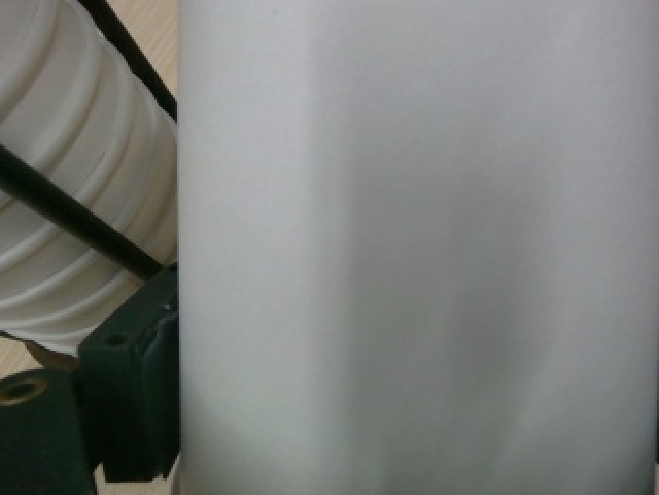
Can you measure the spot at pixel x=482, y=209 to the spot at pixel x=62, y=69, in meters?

0.097 m

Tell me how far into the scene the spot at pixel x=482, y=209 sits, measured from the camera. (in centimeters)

5.1 cm

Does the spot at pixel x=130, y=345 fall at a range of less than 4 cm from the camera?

no

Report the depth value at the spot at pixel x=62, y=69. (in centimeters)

10.0 cm

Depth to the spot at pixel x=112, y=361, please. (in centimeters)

6.2 cm

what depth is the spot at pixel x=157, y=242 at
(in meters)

0.132 m

